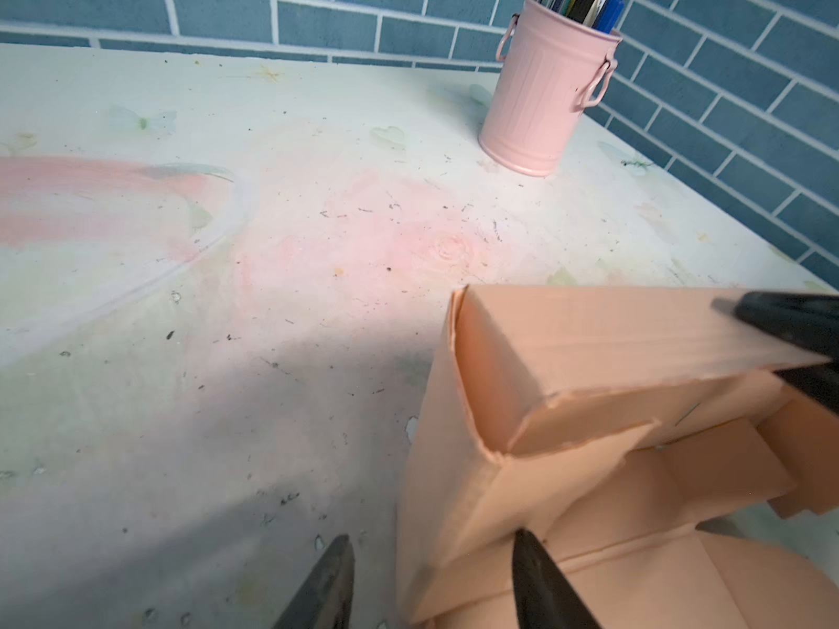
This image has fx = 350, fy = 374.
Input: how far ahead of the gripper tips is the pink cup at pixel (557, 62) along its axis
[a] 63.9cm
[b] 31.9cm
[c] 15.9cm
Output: b
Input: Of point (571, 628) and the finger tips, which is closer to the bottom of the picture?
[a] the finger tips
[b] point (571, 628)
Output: b
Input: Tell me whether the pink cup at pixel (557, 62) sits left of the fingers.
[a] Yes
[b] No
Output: b
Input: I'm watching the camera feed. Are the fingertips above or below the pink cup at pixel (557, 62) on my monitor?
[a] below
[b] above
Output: a
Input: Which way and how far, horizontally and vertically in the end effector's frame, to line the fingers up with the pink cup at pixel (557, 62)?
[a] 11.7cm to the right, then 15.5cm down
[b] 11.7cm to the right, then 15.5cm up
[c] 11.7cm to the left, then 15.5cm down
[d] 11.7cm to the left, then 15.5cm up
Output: b
